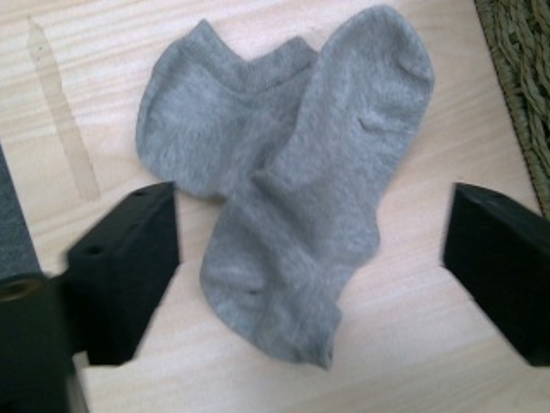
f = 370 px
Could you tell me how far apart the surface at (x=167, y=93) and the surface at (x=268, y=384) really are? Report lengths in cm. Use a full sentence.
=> A straight line from the surface at (x=167, y=93) to the surface at (x=268, y=384) would be 14.5 centimetres long.
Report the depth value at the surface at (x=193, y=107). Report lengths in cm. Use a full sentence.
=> The distance from the camera to the surface at (x=193, y=107) is 17.7 centimetres.
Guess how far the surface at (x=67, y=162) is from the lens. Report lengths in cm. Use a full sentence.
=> As far as I can tell, the surface at (x=67, y=162) is 17.7 centimetres from the camera.
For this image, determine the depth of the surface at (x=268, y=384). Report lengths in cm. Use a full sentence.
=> The scene depth at the surface at (x=268, y=384) is 17.7 centimetres.
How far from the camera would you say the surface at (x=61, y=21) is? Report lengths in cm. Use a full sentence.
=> The scene depth at the surface at (x=61, y=21) is 17.8 centimetres.
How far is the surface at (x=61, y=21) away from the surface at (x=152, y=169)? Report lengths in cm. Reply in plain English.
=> Straight-line distance, the surface at (x=61, y=21) to the surface at (x=152, y=169): 8.2 centimetres.
